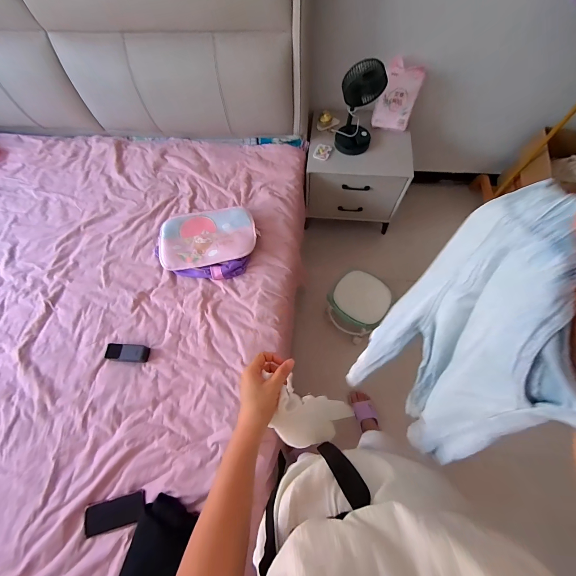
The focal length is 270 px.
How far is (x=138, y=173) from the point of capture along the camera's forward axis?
3.966 ft

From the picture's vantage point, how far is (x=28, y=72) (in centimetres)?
111.9

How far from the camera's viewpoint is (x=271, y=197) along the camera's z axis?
3.754ft

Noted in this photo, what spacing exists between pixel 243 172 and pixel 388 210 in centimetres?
74.1

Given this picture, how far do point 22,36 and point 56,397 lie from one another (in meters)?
1.40

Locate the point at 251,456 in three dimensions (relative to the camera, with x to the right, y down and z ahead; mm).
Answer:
(-48, 223, 354)

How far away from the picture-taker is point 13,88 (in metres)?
1.12

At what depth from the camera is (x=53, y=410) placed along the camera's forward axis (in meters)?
0.86

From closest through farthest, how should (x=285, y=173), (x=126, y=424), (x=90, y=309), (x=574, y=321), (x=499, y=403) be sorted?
(x=574, y=321) → (x=499, y=403) → (x=126, y=424) → (x=90, y=309) → (x=285, y=173)

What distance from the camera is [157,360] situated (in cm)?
93.2

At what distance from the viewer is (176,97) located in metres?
1.11

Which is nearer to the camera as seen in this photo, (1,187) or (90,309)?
(90,309)

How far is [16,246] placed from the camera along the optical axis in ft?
3.58

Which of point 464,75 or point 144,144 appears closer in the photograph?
point 144,144

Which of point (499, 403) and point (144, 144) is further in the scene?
point (144, 144)

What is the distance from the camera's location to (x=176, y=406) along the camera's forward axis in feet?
2.83

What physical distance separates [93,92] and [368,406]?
5.983ft

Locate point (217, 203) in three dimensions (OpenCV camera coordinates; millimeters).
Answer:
(-303, -362, 1150)

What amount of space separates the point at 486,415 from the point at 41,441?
116.3cm

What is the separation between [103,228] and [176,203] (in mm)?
309

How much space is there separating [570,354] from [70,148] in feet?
5.87

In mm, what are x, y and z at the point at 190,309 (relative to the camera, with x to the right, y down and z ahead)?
(-361, 81, 990)

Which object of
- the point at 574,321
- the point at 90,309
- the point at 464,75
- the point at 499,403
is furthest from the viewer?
the point at 464,75
